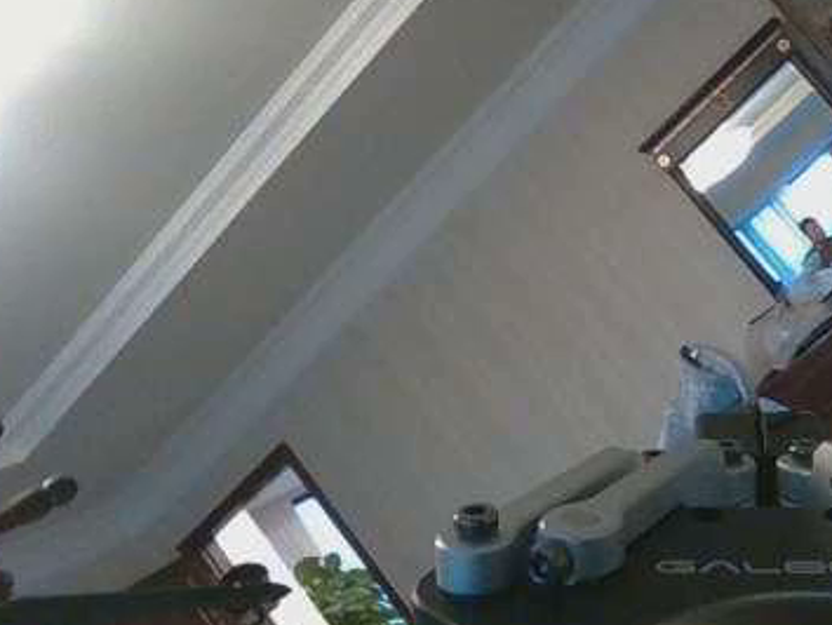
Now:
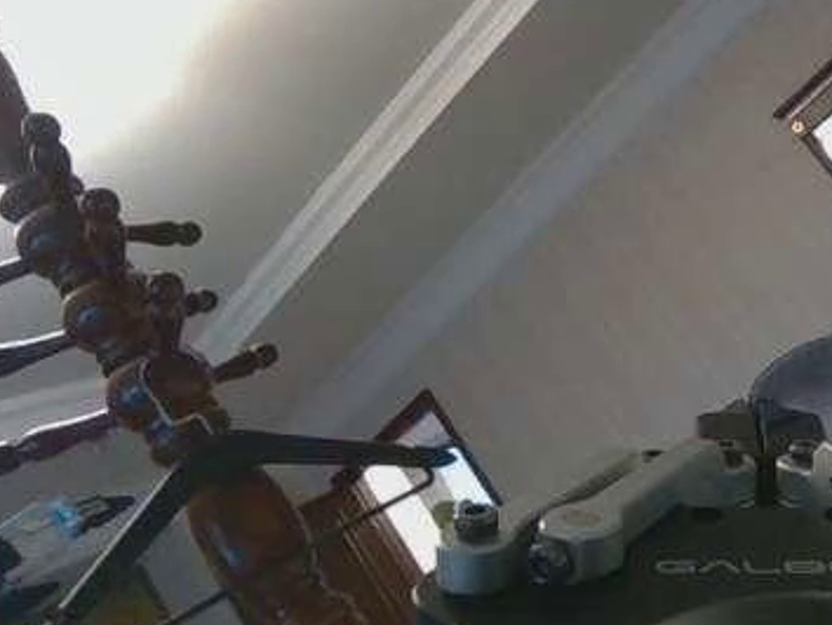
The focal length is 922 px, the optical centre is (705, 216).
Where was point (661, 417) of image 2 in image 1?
[537, 458]
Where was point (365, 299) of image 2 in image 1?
[210, 353]
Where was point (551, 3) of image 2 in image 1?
[403, 42]
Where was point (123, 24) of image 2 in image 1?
out of view
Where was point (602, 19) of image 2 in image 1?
[459, 56]
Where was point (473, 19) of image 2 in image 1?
[319, 60]
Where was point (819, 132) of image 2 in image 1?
[684, 165]
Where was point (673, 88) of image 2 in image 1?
[536, 122]
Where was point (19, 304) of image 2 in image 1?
out of view
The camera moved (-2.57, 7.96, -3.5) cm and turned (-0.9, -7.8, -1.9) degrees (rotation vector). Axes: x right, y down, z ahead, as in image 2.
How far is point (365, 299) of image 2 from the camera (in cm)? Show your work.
In image 1: (210, 353)
Lens distortion: small
Corrected for the turn = (210, 353) rotated by (0.9, 7.8, 1.9) degrees = (359, 317)
Shift in y = 317 - 299 = 18 px
Pixels from centre = 317 - 216 = 101 px
Depth = (focal length * move down - pixels from centre * move ahead) / shift = (922 * 7.96 - 101 * (-3.5)) / 18 = (7339.12 - (-353.5)) / 18 = 7692.62 / 18 = 427.4 cm
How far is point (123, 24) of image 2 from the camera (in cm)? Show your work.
In image 1: out of view, so can't triangulate
Depth by eye ≈ 219.6 cm
